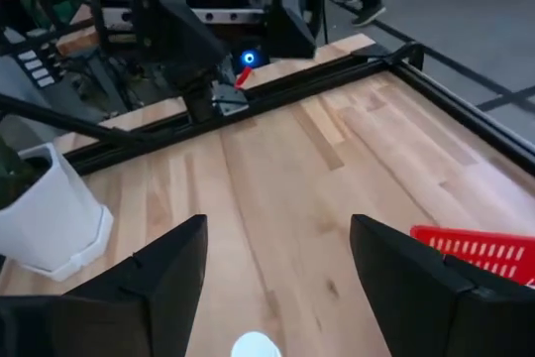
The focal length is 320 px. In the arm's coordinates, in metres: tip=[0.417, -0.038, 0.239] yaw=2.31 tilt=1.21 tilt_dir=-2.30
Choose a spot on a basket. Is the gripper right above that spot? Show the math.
Basket: at (495, 252)
Going straight down, the gripper lands: below the picture
Gap right in the picture ~ 0.157 m
Gap up in the picture ~ 0.103 m
Picture right, in the arm's axes = (cos(yaw), sin(yaw)) = (cos(2.31), sin(2.31)) = (-0.674, 0.739)
Picture up, in the arm's axes = (-sin(yaw), cos(yaw)) = (-0.739, -0.674)
Move = gap right * picture right + gap up * picture up = 0.157 * (-0.674, 0.739) + 0.103 * (-0.739, -0.674) = (-0.182, 0.047) m
Target = tip + move = (0.417, -0.038) + (-0.182, 0.047) = (0.235, 0.009) m
Length of the move = sqrt((-0.182)**2 + 0.047**2) = 0.188 m
Lined up (within 0.02 m)? 0.188 >= 0.02, so no
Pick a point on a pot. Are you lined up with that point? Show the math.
Pot: at (35, 223)
Going straight down, the gripper lands: below the picture
Gap right in the picture ~ -0.315 m
Gap up in the picture ~ 0.174 m
Picture right, in the arm's axes = (cos(yaw), sin(yaw)) = (cos(2.31), sin(2.31)) = (-0.674, 0.739)
Picture up, in the arm's axes = (-sin(yaw), cos(yaw)) = (-0.739, -0.674)
Move = gap right * picture right + gap up * picture up = -0.315 * (-0.674, 0.739) + 0.174 * (-0.739, -0.674) = (0.084, -0.350) m
Target = tip + move = (0.417, -0.038) + (0.084, -0.350) = (0.501, -0.388) m
Length of the move = sqrt(0.084**2 + (-0.350)**2) = 0.360 m
Lined up (within 0.02 m)? 0.360 >= 0.02, so no
